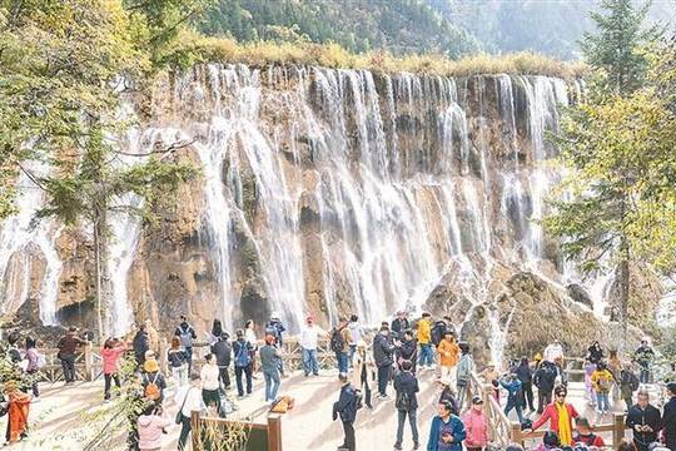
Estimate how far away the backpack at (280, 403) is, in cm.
1056.2
